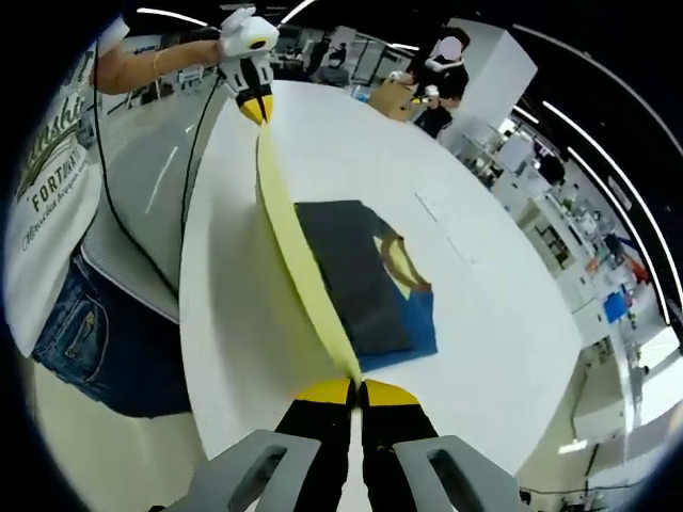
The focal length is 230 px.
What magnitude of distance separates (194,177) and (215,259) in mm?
260

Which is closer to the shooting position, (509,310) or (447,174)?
(509,310)

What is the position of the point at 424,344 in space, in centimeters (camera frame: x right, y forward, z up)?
(10.9, 32.2, -10.6)

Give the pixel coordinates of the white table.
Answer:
(512, 320)

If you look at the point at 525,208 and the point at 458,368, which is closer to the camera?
the point at 458,368

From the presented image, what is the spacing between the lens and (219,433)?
0.179 m

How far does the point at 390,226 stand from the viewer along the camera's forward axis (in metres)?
0.455

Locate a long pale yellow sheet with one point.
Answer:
(294,261)

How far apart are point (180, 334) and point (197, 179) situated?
0.349m

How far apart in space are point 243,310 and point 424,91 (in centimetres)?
162.0

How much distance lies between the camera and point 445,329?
0.357 metres

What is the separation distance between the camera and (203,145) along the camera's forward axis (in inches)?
18.21

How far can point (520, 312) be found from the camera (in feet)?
1.469

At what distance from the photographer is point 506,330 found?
399 millimetres

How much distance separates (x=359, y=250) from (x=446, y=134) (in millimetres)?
2777

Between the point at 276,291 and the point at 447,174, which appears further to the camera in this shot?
the point at 447,174

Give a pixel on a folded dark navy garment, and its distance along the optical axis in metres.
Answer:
(358, 277), 0.352 metres

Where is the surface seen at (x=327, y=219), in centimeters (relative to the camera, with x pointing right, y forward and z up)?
(-4.7, 40.7, 10.1)

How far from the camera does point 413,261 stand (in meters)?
0.423

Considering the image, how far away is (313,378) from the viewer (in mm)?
256
